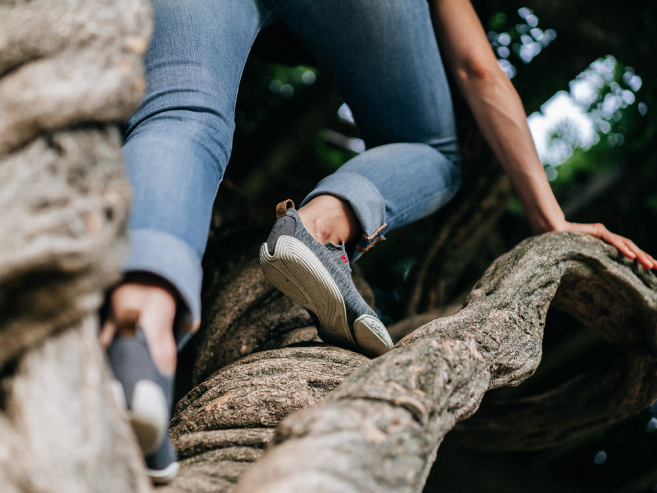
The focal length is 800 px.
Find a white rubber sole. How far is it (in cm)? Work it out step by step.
Location: (320, 297)
Opposite edges: (263, 243), (380, 353)
Span in the image = √((380 - 263)² + (353 - 243)²) = 161 px
True span ≈ 26.1 cm
Depth = focal length × true span / span in the image = 800 × 26.1 / 161 = 129.7 cm
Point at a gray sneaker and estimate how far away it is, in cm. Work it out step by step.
Location: (144, 398)
Opposite edges: (123, 320), (166, 482)
Span in the image = √((166 - 123)² + (482 - 320)²) = 168 px
True span ≈ 17.7 cm
Depth = focal length × true span / span in the image = 800 × 17.7 / 168 = 84.3 cm
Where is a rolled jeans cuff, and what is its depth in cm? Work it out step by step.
Location: (170, 269)
Opposite edges: (140, 229), (200, 318)
Span in the image = √((200 - 140)² + (318 - 229)²) = 107 px
True span ≈ 11.9 cm
Depth = focal length × true span / span in the image = 800 × 11.9 / 107 = 89.0 cm
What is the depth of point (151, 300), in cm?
87.0
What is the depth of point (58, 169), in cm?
78.5
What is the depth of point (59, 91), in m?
0.789
